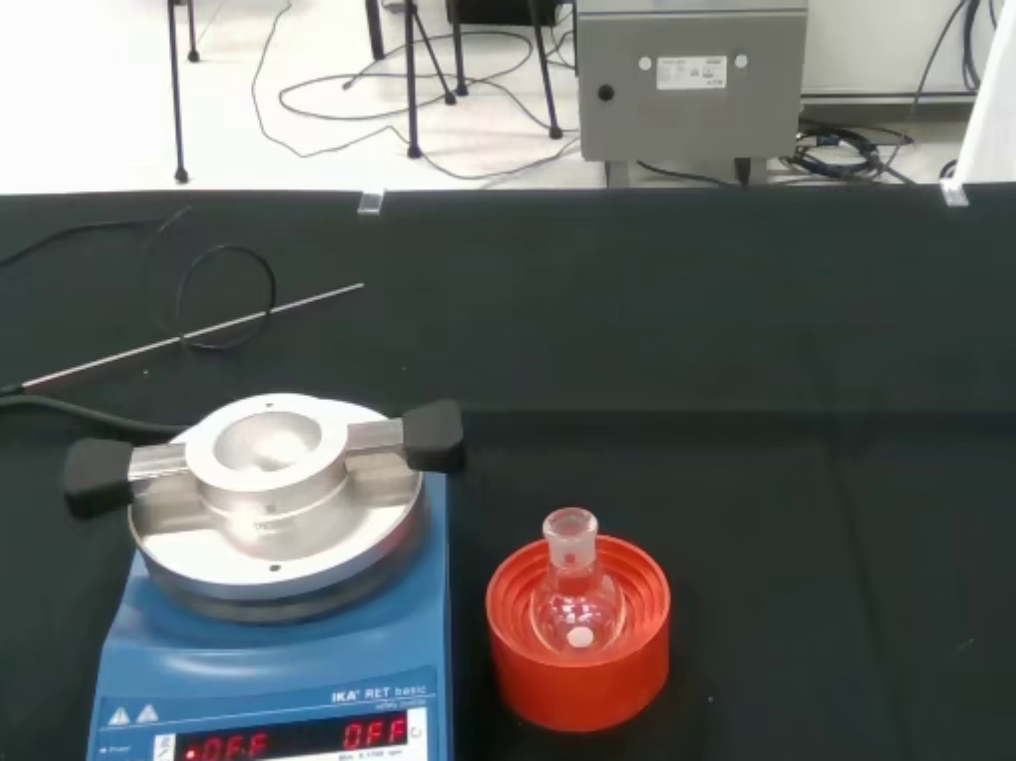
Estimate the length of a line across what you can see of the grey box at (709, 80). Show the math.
Actual size ≈ 42.0 cm
Opposite edges: (579, 80), (801, 80)
Apparent size = 801 - 579 = 222 px
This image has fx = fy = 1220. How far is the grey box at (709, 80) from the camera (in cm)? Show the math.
Depth = focal length · actual size / apparent size = 1220 · 42.0 / 222 = 230.8 cm
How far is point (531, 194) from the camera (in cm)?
104.8
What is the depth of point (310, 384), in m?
0.831
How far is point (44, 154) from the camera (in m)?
2.595
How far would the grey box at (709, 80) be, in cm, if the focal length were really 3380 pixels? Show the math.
Depth = focal length · actual size / apparent size = 3380 · 42.0 / 222 = 639.5 cm
